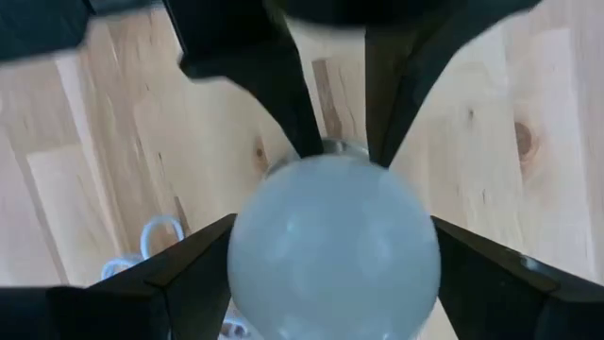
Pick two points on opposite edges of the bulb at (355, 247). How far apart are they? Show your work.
Real size ≈ 5.6 cm
Endpoints: (229, 247), (437, 247)
Size in pixels = 437 - 229 = 208 px
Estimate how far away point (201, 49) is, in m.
0.077
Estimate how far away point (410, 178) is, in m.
0.222
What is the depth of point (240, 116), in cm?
21.9
